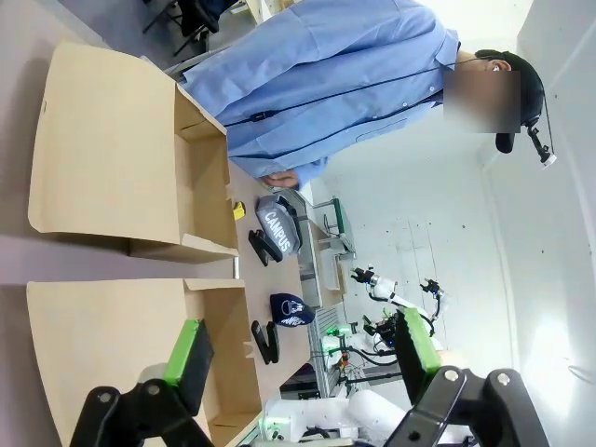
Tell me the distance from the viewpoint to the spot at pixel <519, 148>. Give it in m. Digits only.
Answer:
2.834
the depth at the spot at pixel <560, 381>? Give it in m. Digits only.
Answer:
2.250
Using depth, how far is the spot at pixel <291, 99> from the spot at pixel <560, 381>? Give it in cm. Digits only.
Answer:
338.9
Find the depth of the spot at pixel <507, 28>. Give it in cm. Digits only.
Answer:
212.3
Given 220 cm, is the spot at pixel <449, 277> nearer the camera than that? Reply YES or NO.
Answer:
NO
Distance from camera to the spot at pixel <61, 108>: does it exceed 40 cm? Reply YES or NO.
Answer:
NO
